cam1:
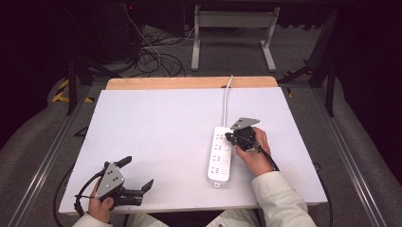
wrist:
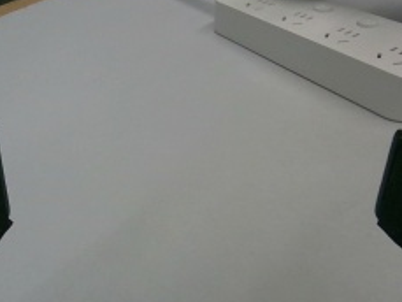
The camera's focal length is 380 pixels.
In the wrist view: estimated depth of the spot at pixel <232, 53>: 34.0cm
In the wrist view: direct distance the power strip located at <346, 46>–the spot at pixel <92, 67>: 20.7cm
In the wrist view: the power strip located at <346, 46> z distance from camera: 27.4cm
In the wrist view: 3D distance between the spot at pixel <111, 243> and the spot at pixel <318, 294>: 10.1cm
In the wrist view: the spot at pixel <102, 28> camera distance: 39.8cm
